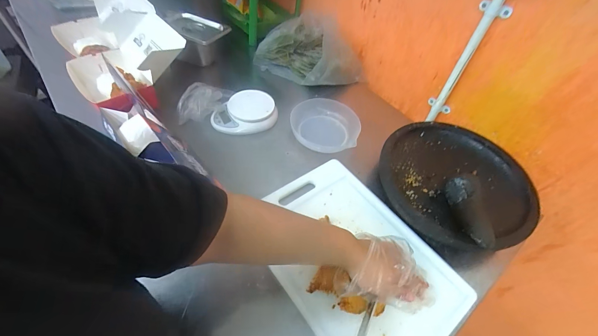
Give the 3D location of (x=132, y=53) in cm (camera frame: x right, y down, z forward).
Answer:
(-39.9, -27.6, 66.7)

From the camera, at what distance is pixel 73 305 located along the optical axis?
0.603 feet

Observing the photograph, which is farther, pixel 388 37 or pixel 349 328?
pixel 388 37

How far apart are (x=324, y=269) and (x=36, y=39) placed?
4.778 ft

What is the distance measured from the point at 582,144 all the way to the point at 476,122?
0.621ft

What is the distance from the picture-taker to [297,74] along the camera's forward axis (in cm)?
78.0

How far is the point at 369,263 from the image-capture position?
37.6 cm

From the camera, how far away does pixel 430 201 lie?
53.7 cm

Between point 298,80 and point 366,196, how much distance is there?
38.7 cm

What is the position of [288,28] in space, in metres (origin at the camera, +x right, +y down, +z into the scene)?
(-0.031, -0.418, 0.833)

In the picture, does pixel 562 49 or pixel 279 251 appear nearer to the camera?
pixel 279 251

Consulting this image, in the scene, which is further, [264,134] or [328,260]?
[264,134]

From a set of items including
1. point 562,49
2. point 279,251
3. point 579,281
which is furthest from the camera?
point 579,281

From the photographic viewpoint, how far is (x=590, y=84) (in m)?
0.482

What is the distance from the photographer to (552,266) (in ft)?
2.225

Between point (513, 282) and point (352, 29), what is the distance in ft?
2.831

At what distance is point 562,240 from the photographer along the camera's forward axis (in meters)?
0.633

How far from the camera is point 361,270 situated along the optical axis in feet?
1.226

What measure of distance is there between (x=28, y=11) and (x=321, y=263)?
1422mm

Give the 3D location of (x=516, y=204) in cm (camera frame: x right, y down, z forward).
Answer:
(41.1, 7.0, 52.6)

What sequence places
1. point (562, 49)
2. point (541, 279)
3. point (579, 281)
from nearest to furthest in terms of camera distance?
point (562, 49), point (579, 281), point (541, 279)

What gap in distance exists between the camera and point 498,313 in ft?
2.856

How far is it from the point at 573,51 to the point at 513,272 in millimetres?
580
